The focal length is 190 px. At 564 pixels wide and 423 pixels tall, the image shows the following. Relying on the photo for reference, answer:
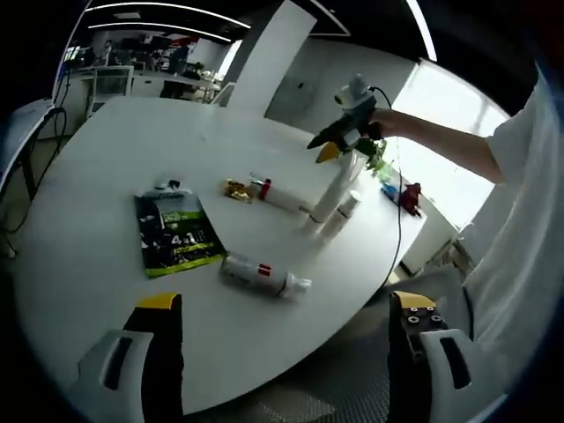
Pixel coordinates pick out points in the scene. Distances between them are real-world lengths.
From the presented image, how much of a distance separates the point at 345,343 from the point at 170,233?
0.296 m

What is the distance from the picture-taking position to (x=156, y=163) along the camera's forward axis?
321 mm

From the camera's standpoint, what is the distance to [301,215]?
16.62 inches

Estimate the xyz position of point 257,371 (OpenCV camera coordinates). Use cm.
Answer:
(-3.0, 17.0, 14.3)

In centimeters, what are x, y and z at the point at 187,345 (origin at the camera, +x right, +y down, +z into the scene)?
(-10.0, 13.6, 13.3)

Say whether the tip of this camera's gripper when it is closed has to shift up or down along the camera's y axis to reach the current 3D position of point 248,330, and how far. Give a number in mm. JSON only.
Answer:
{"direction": "down", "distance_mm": 85}

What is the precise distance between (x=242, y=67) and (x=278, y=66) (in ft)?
1.957

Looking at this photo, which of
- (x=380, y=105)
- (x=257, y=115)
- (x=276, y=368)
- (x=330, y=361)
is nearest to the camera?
(x=276, y=368)

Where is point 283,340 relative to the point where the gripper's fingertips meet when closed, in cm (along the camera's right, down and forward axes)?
(-0.1, 10.4, 6.2)

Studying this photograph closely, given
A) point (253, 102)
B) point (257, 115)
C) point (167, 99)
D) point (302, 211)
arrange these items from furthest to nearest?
point (253, 102)
point (257, 115)
point (167, 99)
point (302, 211)

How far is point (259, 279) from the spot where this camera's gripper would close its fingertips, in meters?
0.105

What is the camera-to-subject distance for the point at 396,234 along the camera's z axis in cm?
63.2

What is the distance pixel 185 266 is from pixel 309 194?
15.77 inches

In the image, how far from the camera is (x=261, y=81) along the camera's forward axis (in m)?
2.414

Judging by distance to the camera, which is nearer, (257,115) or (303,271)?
(303,271)

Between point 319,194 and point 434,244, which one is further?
point 434,244

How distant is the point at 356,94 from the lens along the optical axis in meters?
0.286

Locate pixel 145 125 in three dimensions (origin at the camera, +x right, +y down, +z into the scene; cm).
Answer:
(-44.3, -27.3, 42.1)

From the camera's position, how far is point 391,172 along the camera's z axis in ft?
7.382

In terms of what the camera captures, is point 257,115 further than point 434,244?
No

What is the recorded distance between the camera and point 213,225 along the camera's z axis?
28.1 centimetres

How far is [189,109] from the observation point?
69.8 centimetres

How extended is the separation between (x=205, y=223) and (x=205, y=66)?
612.0cm

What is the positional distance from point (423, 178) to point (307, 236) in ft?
7.881

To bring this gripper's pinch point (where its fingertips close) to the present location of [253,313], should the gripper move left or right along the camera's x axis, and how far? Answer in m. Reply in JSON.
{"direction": "left", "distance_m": 0.037}

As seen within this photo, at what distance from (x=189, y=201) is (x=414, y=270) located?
106.69 inches

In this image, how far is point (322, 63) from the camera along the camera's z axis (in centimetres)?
259.8
